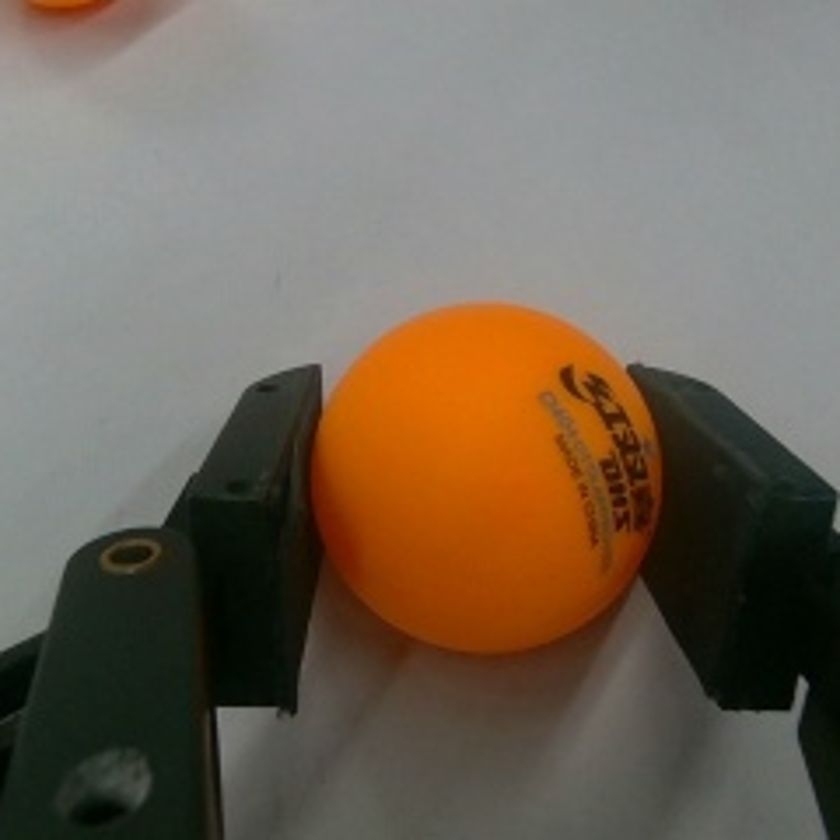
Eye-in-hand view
The ball at x=484, y=446 is approximately 34 mm in width.
In camera coordinates, the ball at x=484, y=446 has a depth of 65 mm.
